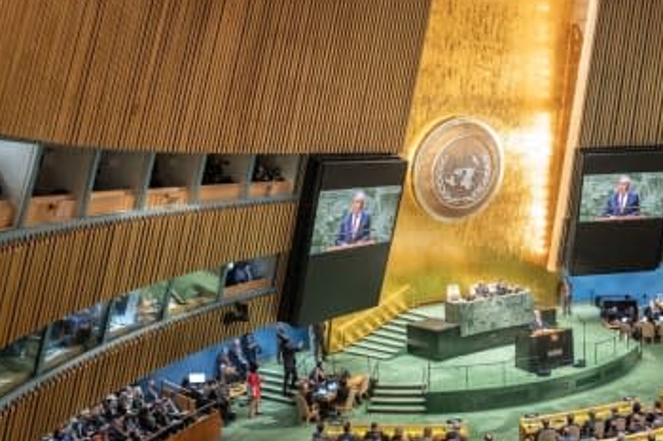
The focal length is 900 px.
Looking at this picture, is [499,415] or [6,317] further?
[499,415]

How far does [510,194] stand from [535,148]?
1.29m

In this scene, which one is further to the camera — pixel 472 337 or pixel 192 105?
pixel 472 337

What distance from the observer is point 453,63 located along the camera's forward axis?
68.6ft

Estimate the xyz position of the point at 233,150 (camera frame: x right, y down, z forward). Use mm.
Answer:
(-1273, -941, 12716)

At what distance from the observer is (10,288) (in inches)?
346

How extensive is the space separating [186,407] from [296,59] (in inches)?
290

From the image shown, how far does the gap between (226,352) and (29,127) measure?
12.8 m

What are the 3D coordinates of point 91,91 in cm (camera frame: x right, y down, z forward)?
(-220, -120, 907)

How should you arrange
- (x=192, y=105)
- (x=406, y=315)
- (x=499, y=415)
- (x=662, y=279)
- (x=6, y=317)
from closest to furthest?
(x=6, y=317), (x=192, y=105), (x=499, y=415), (x=406, y=315), (x=662, y=279)

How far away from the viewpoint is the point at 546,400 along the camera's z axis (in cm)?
1932

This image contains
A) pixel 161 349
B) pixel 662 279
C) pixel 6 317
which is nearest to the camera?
pixel 6 317

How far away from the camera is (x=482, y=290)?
21.2 meters

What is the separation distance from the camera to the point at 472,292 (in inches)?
830

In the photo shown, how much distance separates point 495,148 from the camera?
21.6 metres

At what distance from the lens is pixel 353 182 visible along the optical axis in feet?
51.2

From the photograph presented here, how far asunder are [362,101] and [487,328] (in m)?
7.75

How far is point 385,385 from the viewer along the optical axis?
61.8 feet

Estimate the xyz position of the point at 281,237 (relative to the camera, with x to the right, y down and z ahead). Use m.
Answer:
(-0.79, 0.30, 15.39)

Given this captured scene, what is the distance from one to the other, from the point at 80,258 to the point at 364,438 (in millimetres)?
6212

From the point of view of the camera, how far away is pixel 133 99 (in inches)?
394

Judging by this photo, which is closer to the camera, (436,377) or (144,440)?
(144,440)

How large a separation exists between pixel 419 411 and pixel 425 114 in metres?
6.86
